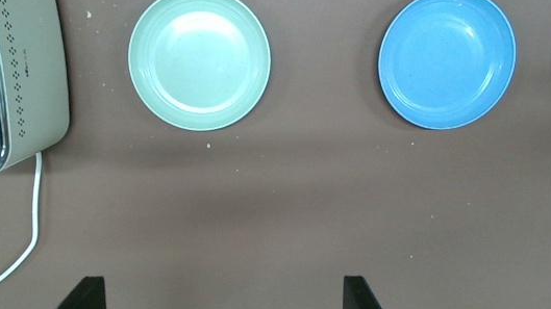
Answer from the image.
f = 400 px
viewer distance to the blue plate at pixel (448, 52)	57.9 cm
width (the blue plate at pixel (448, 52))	19.5 cm
